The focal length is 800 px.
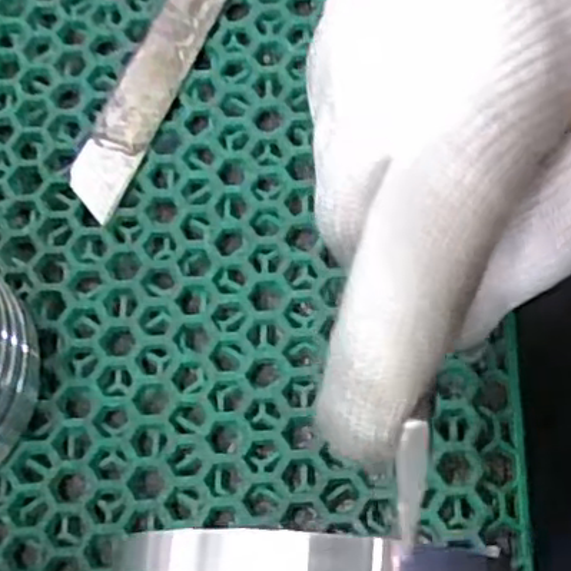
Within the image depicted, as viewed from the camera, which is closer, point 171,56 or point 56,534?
point 56,534

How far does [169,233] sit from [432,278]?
13.2cm

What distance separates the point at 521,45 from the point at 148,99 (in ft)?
0.509

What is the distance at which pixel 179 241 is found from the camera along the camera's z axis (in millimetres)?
251

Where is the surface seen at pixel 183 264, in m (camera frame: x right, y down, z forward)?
(-0.028, -0.005, 0.248)

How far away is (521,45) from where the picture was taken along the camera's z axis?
13.9 cm

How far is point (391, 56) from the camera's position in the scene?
0.560 ft

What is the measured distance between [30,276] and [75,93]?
0.063 meters

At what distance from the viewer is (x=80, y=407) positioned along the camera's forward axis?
238 mm

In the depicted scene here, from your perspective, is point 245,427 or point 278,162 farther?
point 278,162

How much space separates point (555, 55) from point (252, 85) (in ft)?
0.465

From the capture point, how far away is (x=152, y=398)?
234mm

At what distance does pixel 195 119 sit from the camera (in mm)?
270

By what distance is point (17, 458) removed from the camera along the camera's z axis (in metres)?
0.229

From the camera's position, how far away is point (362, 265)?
0.142m

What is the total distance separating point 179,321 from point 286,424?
0.044 m

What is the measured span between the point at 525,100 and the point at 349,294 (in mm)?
44

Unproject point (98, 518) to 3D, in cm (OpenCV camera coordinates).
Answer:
(-5.0, 6.4, 22.0)

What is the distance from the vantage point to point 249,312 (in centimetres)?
23.6

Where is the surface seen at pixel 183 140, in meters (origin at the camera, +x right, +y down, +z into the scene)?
(-0.029, -0.042, 0.265)
